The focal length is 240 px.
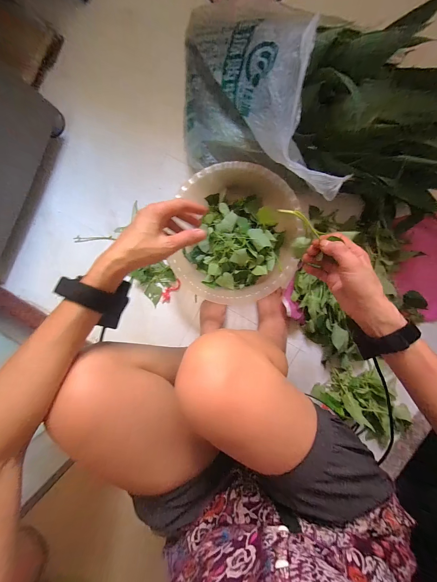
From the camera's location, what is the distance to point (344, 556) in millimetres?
273

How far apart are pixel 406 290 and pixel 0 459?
2.615 ft

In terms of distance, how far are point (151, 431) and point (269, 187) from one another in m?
0.549

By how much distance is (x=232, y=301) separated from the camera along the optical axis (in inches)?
22.70

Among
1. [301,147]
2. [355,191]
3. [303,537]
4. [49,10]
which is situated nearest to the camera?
[303,537]

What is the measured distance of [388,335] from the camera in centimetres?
30.3

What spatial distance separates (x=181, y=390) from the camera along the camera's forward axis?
24.9 centimetres

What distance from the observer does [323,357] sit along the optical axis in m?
0.638

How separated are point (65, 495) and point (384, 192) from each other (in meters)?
1.202

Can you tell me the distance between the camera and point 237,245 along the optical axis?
58.9 cm

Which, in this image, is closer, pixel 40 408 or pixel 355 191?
pixel 40 408

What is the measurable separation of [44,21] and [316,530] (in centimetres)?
123.8

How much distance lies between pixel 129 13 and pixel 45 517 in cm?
149.9

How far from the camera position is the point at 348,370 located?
62.2 centimetres

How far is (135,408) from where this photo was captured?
12.20 inches

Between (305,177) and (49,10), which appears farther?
(49,10)

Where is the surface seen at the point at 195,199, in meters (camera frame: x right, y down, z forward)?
(-0.059, -0.234, 0.605)

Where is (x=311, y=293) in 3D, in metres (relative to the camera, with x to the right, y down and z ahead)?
(0.235, 0.006, 0.596)

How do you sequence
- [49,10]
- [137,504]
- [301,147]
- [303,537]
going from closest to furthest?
[303,537], [137,504], [301,147], [49,10]

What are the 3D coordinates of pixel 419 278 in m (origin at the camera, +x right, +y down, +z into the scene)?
(0.506, -0.030, 0.596)

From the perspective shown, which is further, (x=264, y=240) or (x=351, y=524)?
(x=264, y=240)

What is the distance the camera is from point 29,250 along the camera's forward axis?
743mm

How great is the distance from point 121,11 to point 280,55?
2.086 feet
